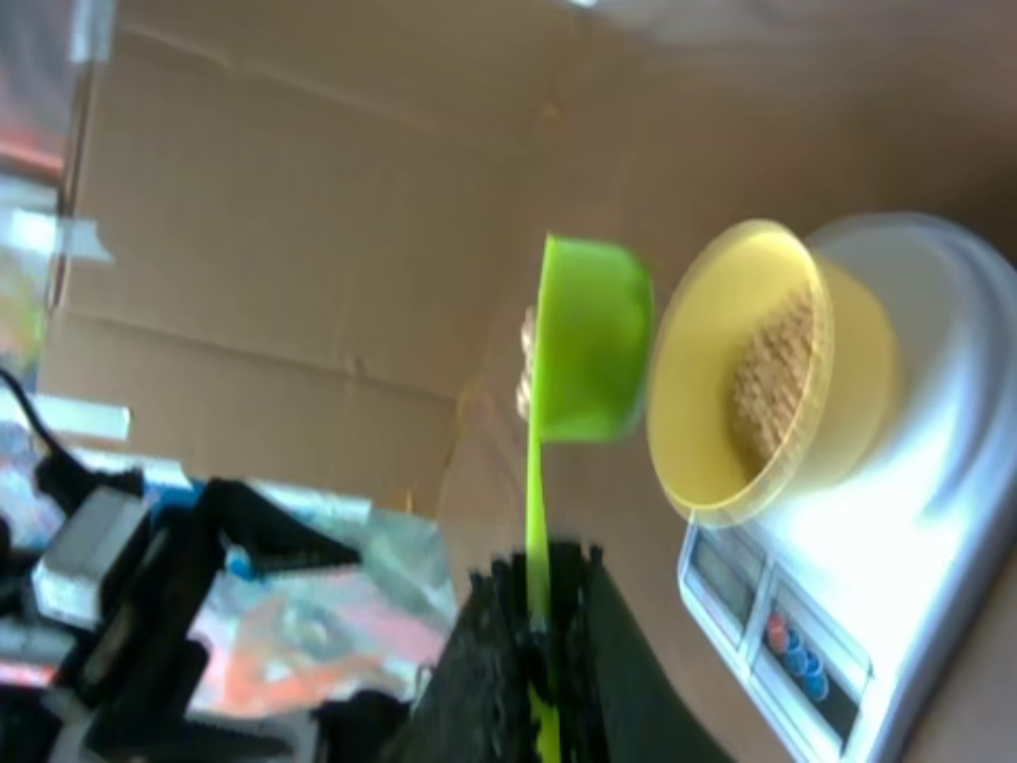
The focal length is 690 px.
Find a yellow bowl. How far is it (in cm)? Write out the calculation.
Position in the image: (753, 268)
Endpoints: (674, 503), (842, 272)
Span in pixels = √((842 − 674)² + (503 − 272)²) = 286 px
Physical span ≈ 11.3 cm
Depth = focal length × physical span / span in pixels = 690 × 11.3 / 286 = 27.3 cm
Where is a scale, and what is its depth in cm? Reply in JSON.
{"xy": [833, 590], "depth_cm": 27.8}
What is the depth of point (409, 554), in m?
1.180
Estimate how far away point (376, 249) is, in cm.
100.8
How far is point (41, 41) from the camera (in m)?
0.861
